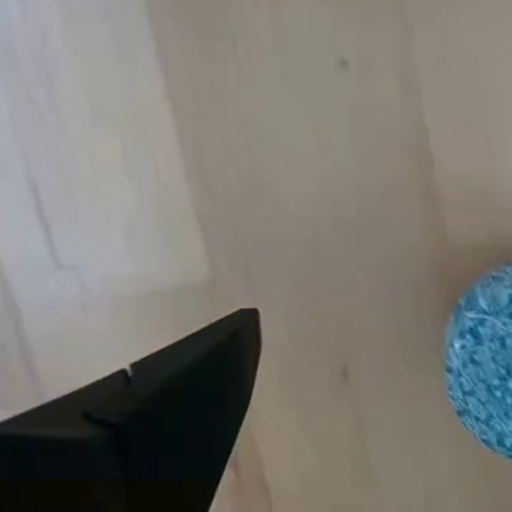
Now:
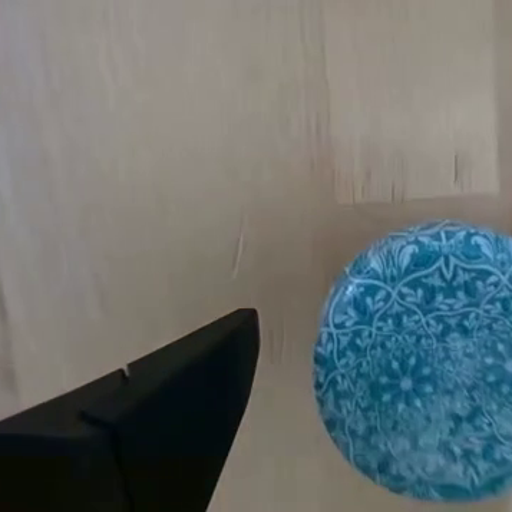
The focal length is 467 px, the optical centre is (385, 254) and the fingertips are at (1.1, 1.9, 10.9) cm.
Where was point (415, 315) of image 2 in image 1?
out of view
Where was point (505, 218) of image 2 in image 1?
out of view
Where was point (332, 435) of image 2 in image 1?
[462, 420]
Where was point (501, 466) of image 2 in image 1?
out of view
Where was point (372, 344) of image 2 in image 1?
[485, 359]
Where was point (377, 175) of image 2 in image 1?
[476, 220]
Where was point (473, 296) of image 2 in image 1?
out of view
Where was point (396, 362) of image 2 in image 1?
[503, 369]
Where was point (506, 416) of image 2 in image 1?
out of view
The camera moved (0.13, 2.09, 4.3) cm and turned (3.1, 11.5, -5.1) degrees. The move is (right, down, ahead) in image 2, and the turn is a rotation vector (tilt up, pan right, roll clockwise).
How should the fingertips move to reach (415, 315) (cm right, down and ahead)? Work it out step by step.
Match in image 1: out of view, so can't triangulate
Estimated depth ≈ 9.5 cm
Right of the camera = (x - centre x) × depth / focal length = (415 - 385) × 9.5 / 467 = 0.6 cm
Down from the camera = (y - centre y) × depth / focal length = (315 - 254) × 9.5 / 467 = 1.2 cm
From the fingertips = (right, down, depth) - fingertips = (0.6, 1.2, 9.5) - (1.1, 1.9, 10.9) = (-0.5, -0.7, -1.4) cm
Between the fingers? maybe
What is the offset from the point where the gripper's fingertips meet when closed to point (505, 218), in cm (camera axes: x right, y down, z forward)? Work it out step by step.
Match in image 1: out of view, so can't triangulate
Estimated depth ≈ 13.7 cm
Right of the camera = (x - centre x) × depth / focal length = (505 - 385) × 13.7 / 467 = 3.5 cm
Down from the camera = (y - centre y) × depth / focal length = (218 - 254) × 13.7 / 467 = -1.1 cm
From the fingertips = (right, down, depth) - fingertips = (3.5, -1.1, 13.7) - (1.1, 1.9, 10.9) = (2.4, -3.0, 2.8) cm
Between the fingers? no
